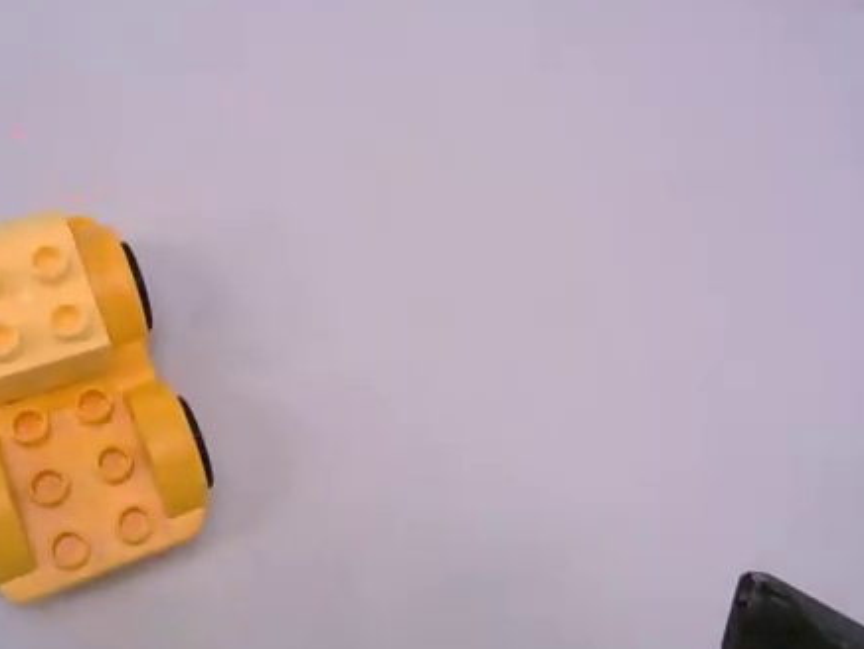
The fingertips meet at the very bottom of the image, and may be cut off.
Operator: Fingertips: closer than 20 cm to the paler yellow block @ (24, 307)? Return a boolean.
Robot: true
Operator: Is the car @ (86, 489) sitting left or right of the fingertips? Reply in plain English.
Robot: Left!
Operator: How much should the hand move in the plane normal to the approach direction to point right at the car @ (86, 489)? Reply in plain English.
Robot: The gripper should go 6.5 cm left and 4.3 cm down.
